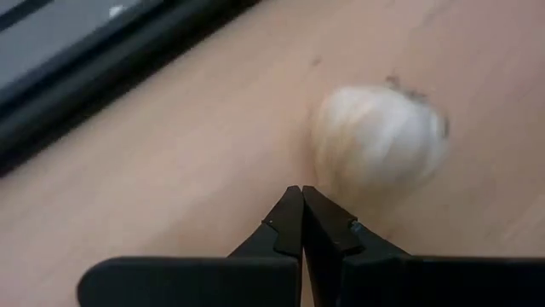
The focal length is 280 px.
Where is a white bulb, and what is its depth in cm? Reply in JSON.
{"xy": [381, 131], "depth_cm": 12.1}
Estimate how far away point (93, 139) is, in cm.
12.2
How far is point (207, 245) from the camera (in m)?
0.113
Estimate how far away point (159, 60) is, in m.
0.129
